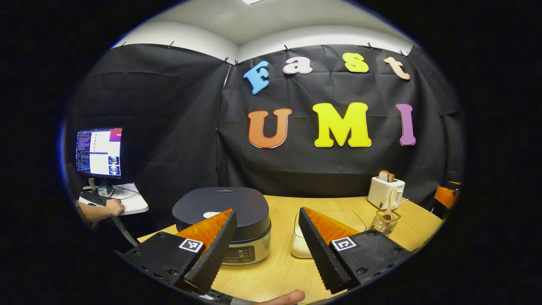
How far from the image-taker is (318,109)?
2.180 feet

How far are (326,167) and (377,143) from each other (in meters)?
0.324

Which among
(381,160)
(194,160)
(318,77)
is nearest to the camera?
(381,160)

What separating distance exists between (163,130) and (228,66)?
0.843 meters

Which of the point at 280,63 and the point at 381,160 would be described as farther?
the point at 280,63

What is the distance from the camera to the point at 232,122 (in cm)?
88.5

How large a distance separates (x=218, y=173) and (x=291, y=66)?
100.5cm

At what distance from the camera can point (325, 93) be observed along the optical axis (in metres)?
0.640

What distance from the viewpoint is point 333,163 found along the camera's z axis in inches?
25.48

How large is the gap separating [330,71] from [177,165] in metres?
1.200

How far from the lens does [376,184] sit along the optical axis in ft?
1.522

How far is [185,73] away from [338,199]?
1390 millimetres

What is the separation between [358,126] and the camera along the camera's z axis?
22.46 inches

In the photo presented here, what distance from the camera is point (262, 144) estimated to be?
80.1 centimetres

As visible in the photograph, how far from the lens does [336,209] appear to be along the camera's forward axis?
505 millimetres

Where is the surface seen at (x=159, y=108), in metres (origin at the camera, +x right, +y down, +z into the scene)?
(-0.729, -0.342, 0.613)

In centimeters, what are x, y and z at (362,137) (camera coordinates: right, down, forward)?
(46.9, -9.7, 56.5)

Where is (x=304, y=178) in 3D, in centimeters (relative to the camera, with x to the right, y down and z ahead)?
(18.9, 15.7, 71.0)

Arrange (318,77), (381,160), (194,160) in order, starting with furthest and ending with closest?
(194,160) > (318,77) > (381,160)

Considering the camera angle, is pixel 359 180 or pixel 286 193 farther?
pixel 286 193

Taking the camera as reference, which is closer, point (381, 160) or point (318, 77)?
point (381, 160)

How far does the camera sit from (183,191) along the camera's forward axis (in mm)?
756

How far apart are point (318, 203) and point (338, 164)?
0.814ft
